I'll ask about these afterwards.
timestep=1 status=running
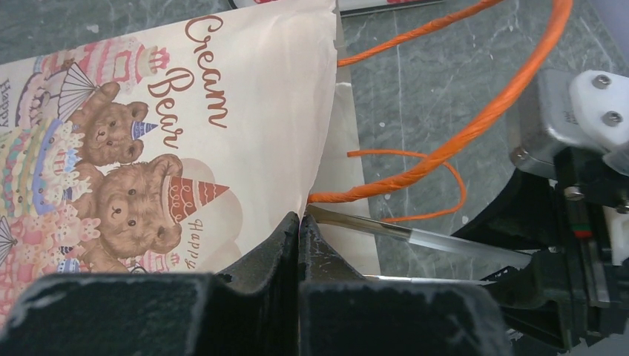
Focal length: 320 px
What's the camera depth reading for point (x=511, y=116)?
14.5 centimeters
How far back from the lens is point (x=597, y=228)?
14.3 centimeters
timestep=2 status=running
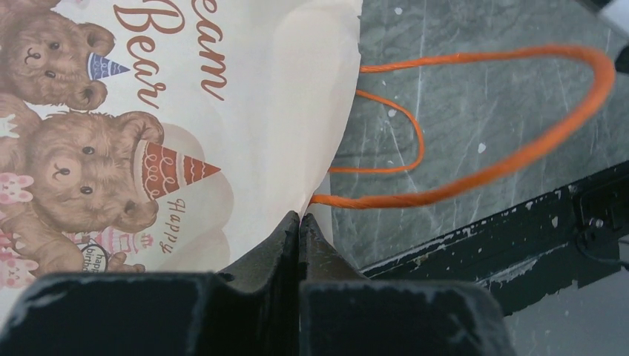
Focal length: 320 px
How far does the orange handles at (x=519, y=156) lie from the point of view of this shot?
34.1 centimeters
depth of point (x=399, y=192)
31.3 centimeters
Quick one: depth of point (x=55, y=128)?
20.8 centimeters
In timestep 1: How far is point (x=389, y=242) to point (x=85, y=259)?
29.4 centimeters
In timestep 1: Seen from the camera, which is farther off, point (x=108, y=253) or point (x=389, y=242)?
point (x=389, y=242)
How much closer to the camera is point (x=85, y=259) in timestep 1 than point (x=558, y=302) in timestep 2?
15.8 centimeters
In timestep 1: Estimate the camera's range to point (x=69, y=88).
24.0 centimeters
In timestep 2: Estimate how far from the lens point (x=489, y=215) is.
33.8 centimeters
